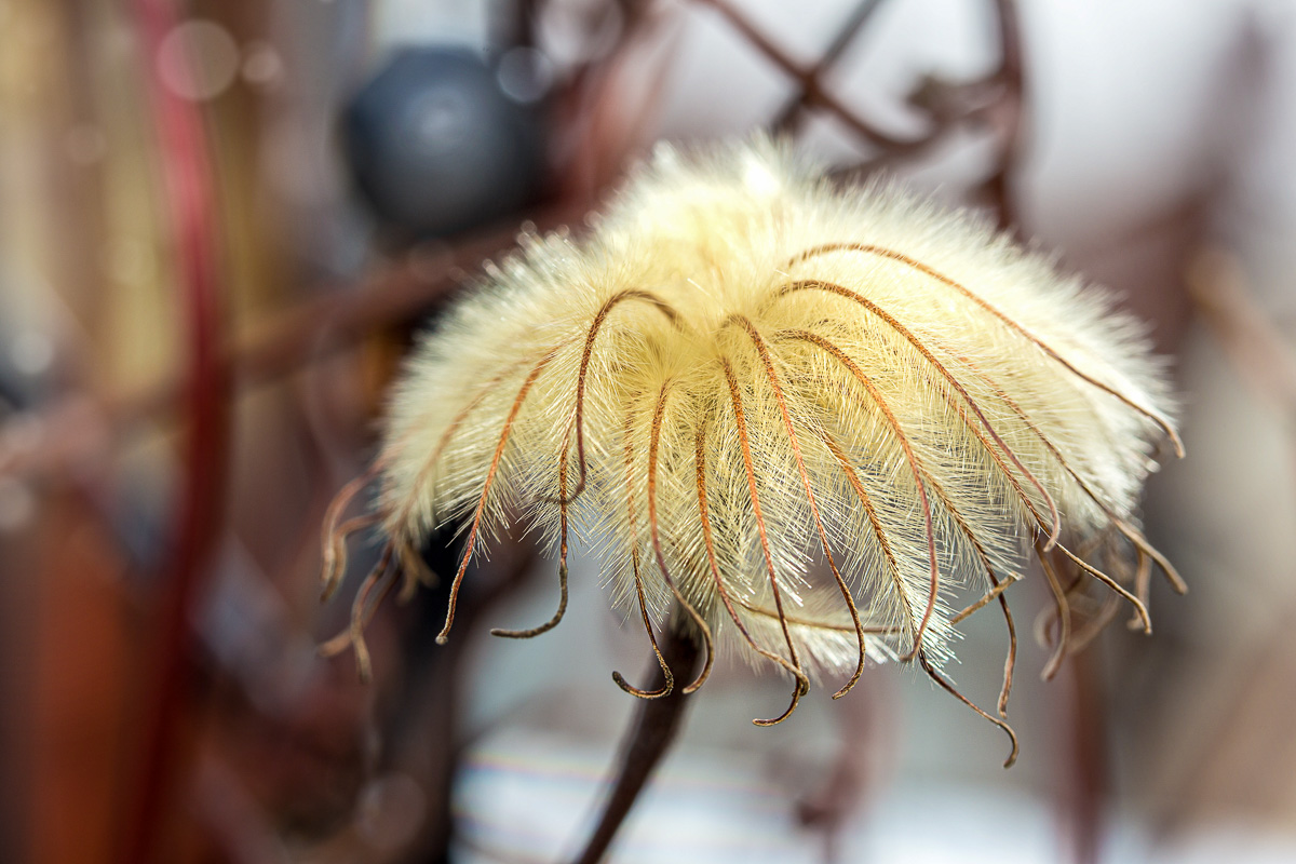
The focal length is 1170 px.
distance from the dried plant material at (779, 417) to the thin brown wire-like stalk at (1006, 322) is roughly 1.5 cm
The depth of the thin brown wire-like stalk at (1006, 322) is 6.7 cm.
In this image, the depth of the dried plant material is roughly 6.4 cm.
Measured point to point, the surface at (940, 375) and the surface at (663, 333) are 1.6 cm apart.
As far as I can tell, the surface at (663, 333) is 6.8 cm from the camera.
From the lens, the surface at (787, 368) is about 6.5 cm away.
